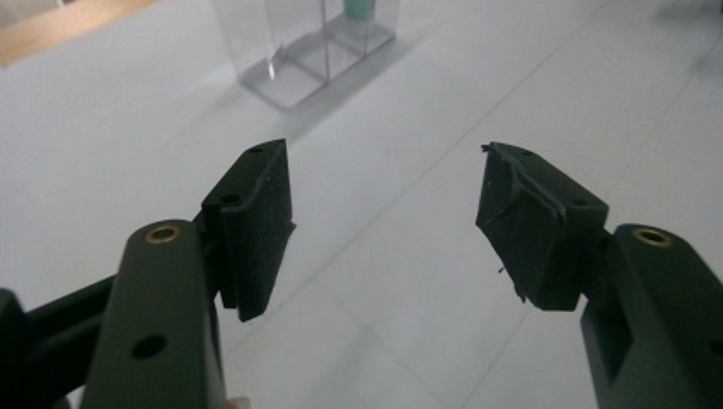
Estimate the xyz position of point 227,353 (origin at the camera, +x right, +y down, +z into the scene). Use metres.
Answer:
(-0.062, 0.069, 0.172)

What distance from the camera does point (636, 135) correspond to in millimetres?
252

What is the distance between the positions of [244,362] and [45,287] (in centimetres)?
11.5

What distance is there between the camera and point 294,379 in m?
0.166

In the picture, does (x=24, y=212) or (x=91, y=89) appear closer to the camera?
(x=24, y=212)

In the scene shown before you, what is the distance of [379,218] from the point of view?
21.3cm

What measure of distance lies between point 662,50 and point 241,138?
0.346 metres

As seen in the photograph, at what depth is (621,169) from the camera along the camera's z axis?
0.235 metres

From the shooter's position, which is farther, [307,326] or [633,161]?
[633,161]

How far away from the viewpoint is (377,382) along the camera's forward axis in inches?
6.53

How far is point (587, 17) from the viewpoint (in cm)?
32.9

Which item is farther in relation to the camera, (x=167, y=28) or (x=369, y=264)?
(x=167, y=28)

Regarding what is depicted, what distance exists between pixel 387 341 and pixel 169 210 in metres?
0.145

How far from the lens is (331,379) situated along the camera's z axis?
6.56 inches

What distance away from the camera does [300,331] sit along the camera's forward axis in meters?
0.178

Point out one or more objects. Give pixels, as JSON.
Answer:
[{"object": "clear box", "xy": [294, 45]}]

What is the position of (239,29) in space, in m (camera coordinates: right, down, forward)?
(-0.081, -0.116, 0.244)

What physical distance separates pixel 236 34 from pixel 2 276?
0.630ft
